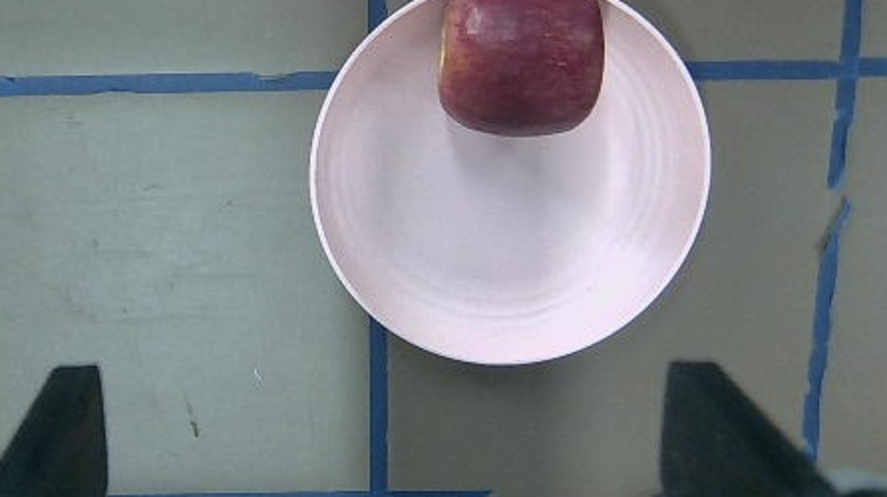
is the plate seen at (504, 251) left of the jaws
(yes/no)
No.

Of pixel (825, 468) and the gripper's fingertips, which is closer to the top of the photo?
The gripper's fingertips are closer to the top edge than pixel (825, 468).

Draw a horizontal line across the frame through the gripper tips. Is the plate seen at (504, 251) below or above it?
The plate seen at (504, 251) appears above the gripper tips in the frame.

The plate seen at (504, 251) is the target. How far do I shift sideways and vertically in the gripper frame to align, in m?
The gripper should go 0.082 m to the right and 0.076 m down.

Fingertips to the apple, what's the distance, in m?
That's about 0.266 m.

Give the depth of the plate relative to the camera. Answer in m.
Roughly 0.493 m from the viewpoint.

